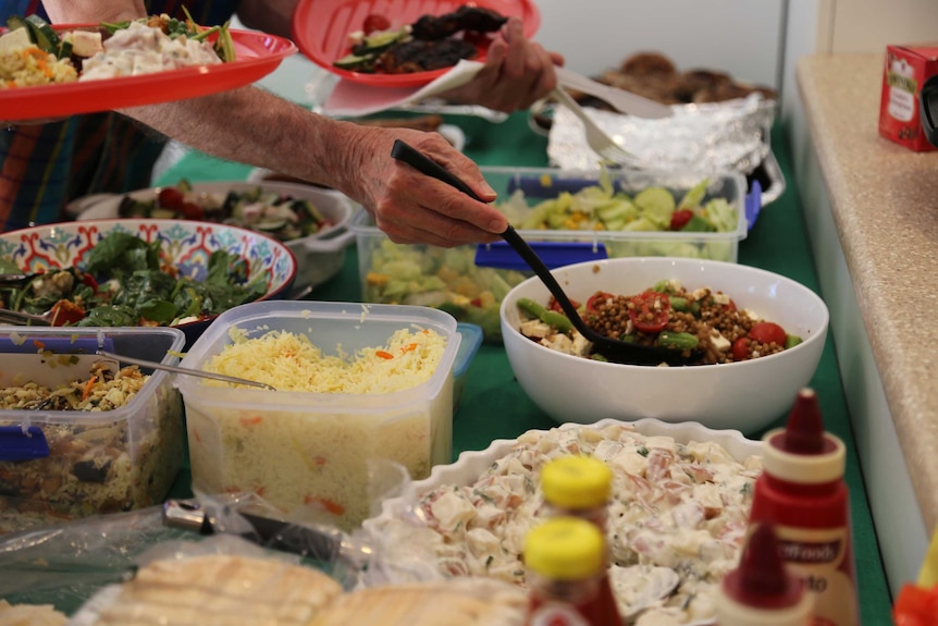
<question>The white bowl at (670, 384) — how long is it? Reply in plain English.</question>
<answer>Judging from the image, the white bowl at (670, 384) is about 0.8 ft long.</answer>
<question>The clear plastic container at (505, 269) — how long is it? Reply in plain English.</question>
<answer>Judging from the image, the clear plastic container at (505, 269) is about 1.2 ft long.</answer>
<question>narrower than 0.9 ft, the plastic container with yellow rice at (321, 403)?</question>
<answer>Yes.</answer>
